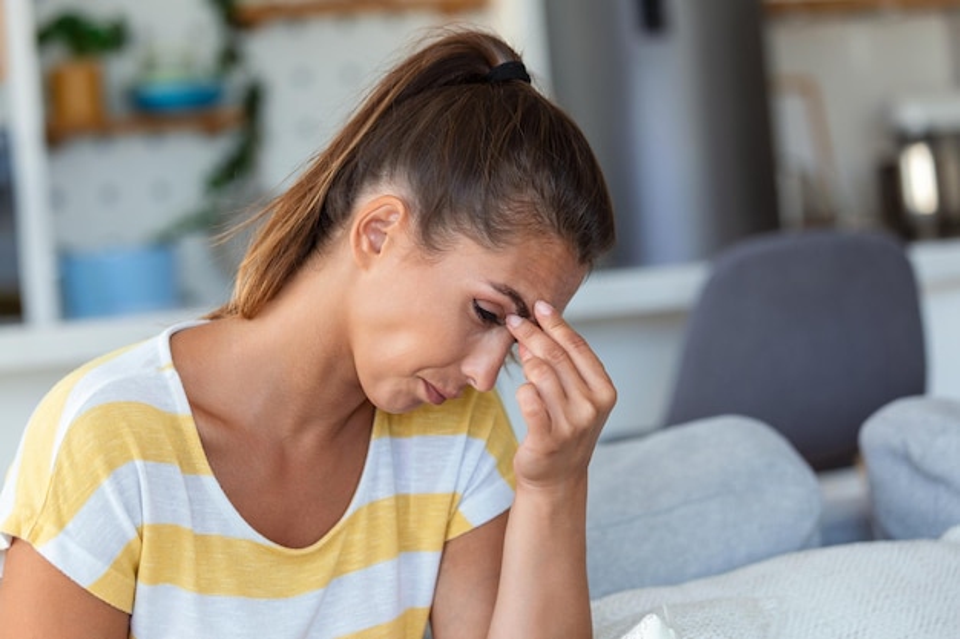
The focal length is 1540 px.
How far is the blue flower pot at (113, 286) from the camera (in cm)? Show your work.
Edges: (61, 286), (177, 277)
Actual span ≈ 30.9 cm
Apparent span = √((177 − 61)² + (286 − 277)²) = 116 px
Distance = focal length × actual span ÷ apparent span = 1540 × 30.9 ÷ 116 = 410.2 cm
